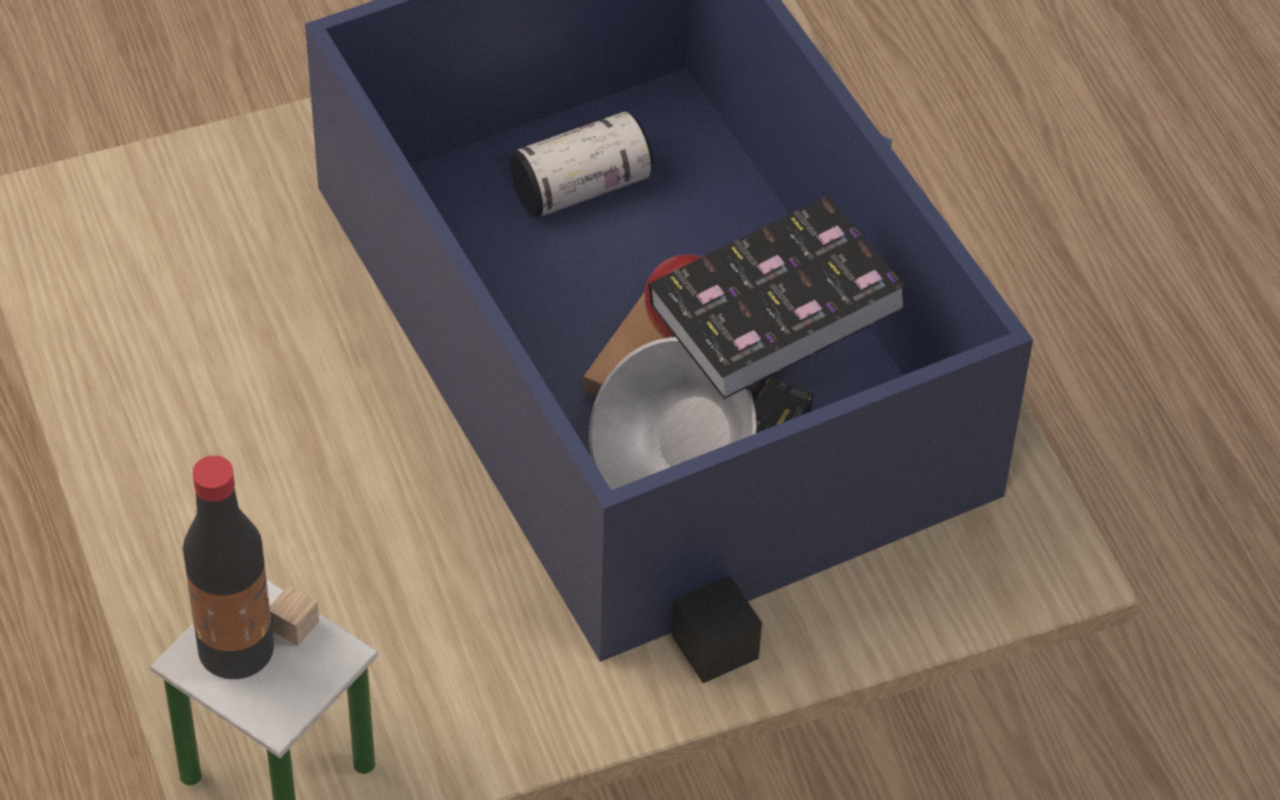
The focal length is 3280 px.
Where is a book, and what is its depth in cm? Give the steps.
Location: (776, 296)
Endpoints: (681, 343), (872, 248)
Size in the image = √((872 - 681)² + (343 - 248)²) = 213 px
Real size ≈ 18.7 cm
Depth = focal length · real size / size in the image = 3280 · 18.7 / 213 = 288.0 cm
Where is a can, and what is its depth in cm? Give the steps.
Location: (581, 164)
Endpoints: (515, 188), (648, 140)
Size in the image = √((648 - 515)² + (188 - 140)²) = 141 px
Real size ≈ 13.3 cm
Depth = focal length · real size / size in the image = 3280 · 13.3 / 141 = 309.4 cm
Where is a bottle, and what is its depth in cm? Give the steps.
Location: (226, 577)
Endpoints: (186, 572), (264, 561)
Size in the image = √((264 - 186)² + (572 - 561)²) = 79 px
Real size ≈ 5.8 cm
Depth = focal length · real size / size in the image = 3280 · 5.8 / 79 = 240.8 cm
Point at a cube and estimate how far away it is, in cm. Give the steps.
Location: (294, 615)
Endpoints: (281, 636), (305, 594)
Size in the image = √((305 - 281)² + (636 - 594)²) = 48 px
Real size ≈ 3.9 cm
Depth = focal length · real size / size in the image = 3280 · 3.9 / 48 = 266.5 cm
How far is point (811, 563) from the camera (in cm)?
283.3
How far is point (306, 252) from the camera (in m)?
3.063
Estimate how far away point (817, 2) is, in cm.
415.7
